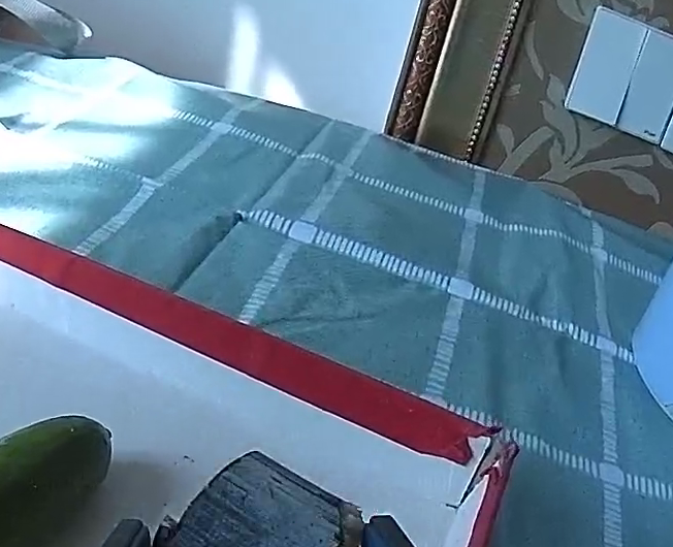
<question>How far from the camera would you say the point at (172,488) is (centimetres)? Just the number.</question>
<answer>24.8</answer>
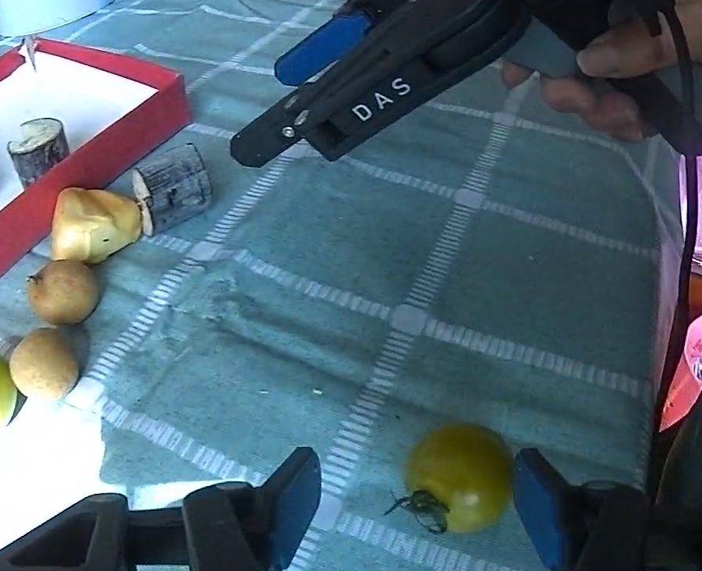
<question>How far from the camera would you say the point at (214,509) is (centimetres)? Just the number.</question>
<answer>9.4</answer>
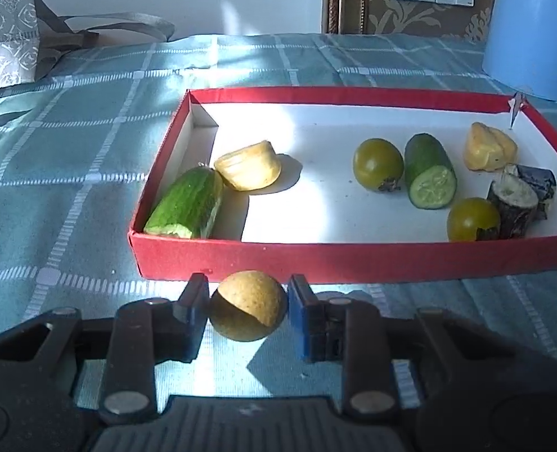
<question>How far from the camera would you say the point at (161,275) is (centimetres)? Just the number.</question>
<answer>21.7</answer>
